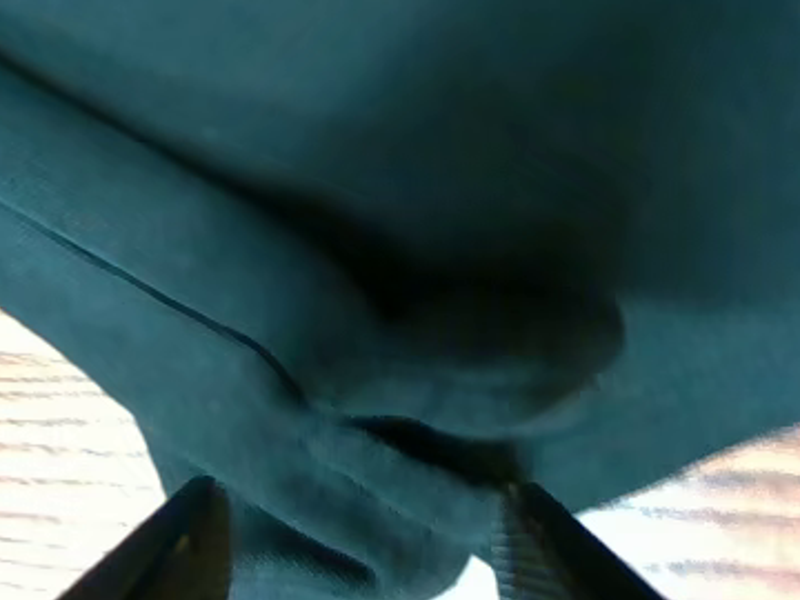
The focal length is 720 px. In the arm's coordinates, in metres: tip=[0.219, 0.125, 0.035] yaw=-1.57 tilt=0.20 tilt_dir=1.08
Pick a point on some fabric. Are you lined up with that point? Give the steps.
Fabric: at (330, 123)
Going straight down, the gripper lands at: (395, 390)
Gap right in the image ≈ -0.013 m
Gap up in the image ≈ 0.045 m
Image right, in the arm's axes = (cos(yaw), sin(yaw)) = (cos(-1.57), sin(-1.57)) = (0.001, -1.000)
Image up, in the arm's axes = (-sin(yaw), cos(yaw)) = (1.000, 0.001)
Move = gap right · image right + gap up · image up = -0.013 · (0.001, -1.000) + 0.045 · (1.000, 0.001) = (0.045, 0.013) m
Target = tip + move = (0.219, 0.125) + (0.045, 0.013) = (0.264, 0.138) m
Distance to move = √(0.045² + 0.013²) = 0.047 m
Lined up (within 0.02 m)? 0.047 ≥ 0.02, so no
